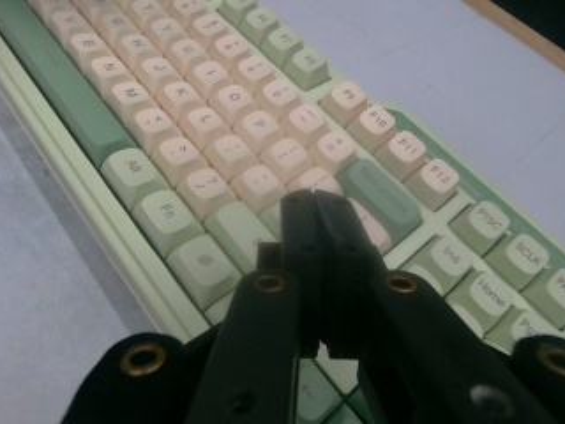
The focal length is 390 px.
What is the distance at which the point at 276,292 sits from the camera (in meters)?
0.071

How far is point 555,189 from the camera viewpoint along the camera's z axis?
9.51 inches

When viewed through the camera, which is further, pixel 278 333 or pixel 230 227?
pixel 230 227

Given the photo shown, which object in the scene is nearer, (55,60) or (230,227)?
(230,227)

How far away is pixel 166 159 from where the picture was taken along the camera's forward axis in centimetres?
14.8

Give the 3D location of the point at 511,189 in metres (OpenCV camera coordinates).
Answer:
(0.139, -0.013, 0.232)

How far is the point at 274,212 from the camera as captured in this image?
0.479ft

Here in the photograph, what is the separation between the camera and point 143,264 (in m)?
0.132

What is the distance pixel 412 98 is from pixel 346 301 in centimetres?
21.9

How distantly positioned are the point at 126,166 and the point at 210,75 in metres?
0.064

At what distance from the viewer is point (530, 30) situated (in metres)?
0.407

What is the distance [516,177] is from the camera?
0.239 metres

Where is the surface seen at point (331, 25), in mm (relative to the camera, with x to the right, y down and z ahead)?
(37, -141, 290)

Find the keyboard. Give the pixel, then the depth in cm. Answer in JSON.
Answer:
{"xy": [200, 113], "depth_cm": 16.5}

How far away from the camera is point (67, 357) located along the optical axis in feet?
0.425

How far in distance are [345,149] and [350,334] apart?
10.1cm

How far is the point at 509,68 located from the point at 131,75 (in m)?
0.298

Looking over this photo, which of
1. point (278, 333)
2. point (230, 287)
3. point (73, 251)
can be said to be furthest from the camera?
point (73, 251)
